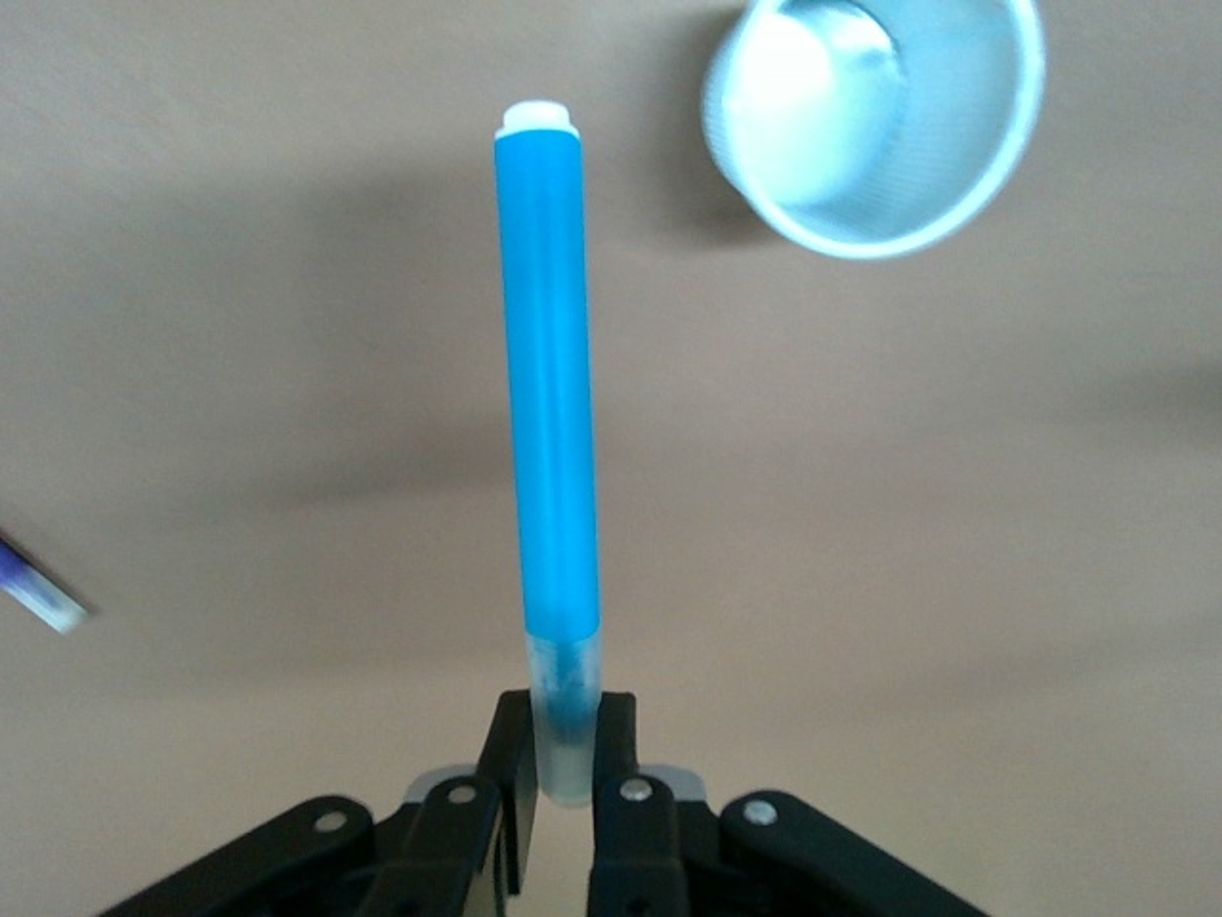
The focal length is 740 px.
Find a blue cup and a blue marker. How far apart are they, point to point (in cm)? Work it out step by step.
Blue cup: pixel (873, 113), depth ≈ 29.1 cm
Blue marker: pixel (547, 384), depth ≈ 12.1 cm
Gap across the image ≈ 16.9 cm
Depth gap = 29.1 - 12.1 = 17.0 cm
Distance = sqrt(gap across the image^2 + depth gap^2) = sqrt(16.9^2 + 17.0^2) = 24.0 cm
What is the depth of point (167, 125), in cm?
29.7
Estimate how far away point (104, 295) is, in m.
0.327
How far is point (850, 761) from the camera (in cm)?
45.9
